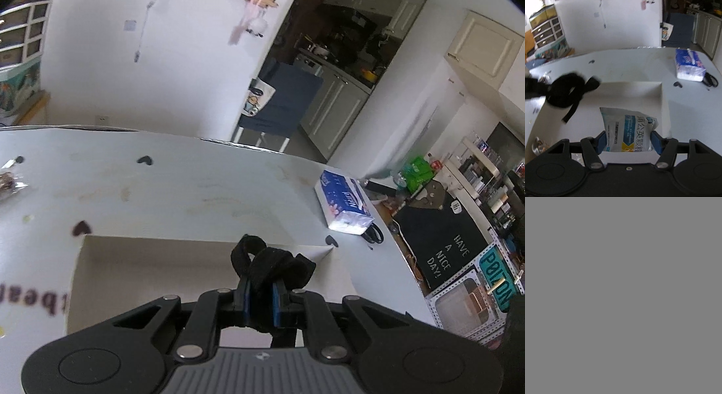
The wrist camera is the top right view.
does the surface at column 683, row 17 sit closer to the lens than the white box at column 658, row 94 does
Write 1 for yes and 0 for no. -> 0
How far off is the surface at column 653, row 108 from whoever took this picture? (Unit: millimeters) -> 263 millimeters
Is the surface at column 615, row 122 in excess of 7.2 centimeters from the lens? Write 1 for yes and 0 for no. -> 1
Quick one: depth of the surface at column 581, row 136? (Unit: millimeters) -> 242 millimeters
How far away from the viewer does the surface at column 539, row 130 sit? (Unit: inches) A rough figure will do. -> 9 inches
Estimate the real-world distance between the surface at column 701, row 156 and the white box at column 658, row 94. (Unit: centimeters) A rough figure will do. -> 23 centimeters
